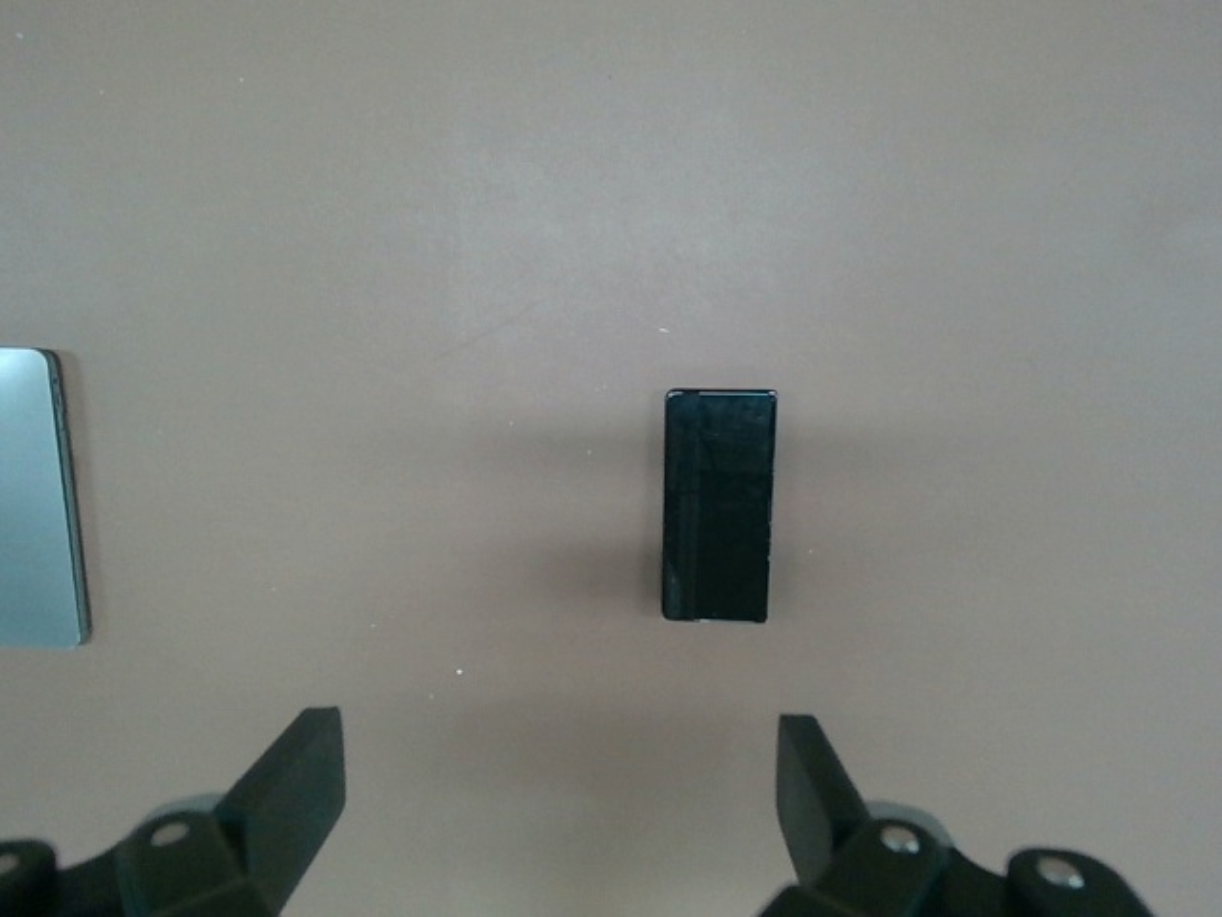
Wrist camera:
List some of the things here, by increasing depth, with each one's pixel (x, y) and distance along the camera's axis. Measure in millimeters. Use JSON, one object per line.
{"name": "black smartphone", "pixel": [718, 444], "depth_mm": 481}
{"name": "silver laptop", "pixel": [42, 591], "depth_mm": 516}

